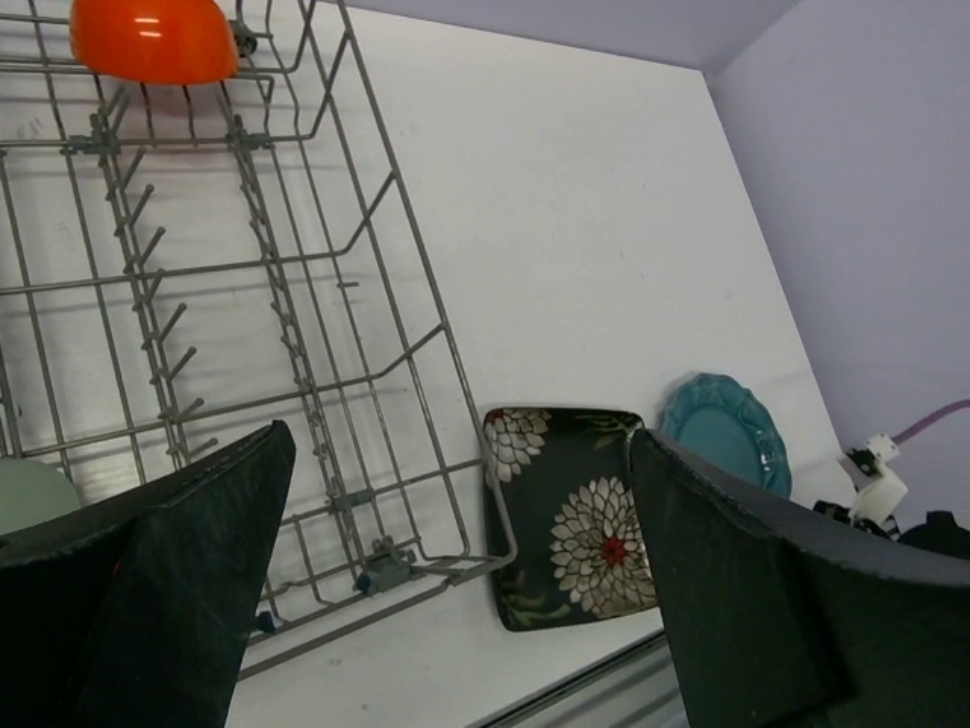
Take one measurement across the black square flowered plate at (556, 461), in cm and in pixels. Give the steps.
True size ≈ 19.4 cm
Edge pixels: (559, 408), (576, 623)
Size in pixels = √((576 − 559)² + (623 − 408)²) = 216 px
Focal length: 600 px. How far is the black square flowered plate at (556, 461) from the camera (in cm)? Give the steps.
Distance = focal length × true size ÷ size in pixels = 600 × 19.4 ÷ 216 = 53.9 cm
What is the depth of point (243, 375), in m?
0.47
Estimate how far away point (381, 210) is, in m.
0.57
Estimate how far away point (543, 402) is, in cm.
59.7
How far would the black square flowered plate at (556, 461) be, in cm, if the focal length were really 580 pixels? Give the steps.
Distance = focal length × true size ÷ size in pixels = 580 × 19.4 ÷ 216 = 52.1 cm
